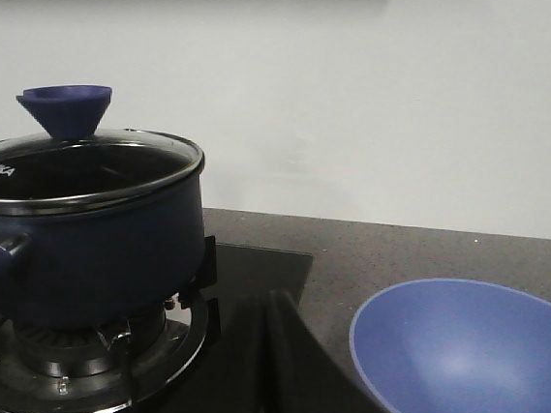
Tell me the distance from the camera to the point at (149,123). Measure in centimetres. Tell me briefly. Approximately 60.2 centimetres.
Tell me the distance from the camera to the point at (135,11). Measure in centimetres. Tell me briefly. Approximately 55.1 centimetres.
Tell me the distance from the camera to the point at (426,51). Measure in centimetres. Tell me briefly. Approximately 52.1 centimetres.
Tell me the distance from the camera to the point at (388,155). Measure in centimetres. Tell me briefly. Approximately 57.2 centimetres.
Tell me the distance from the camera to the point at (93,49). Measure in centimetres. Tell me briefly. Approximately 57.7 centimetres.
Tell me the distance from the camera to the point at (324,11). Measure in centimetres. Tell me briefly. Approximately 52.1 centimetres.
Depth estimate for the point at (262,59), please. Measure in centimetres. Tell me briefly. Close to 55.1 centimetres.
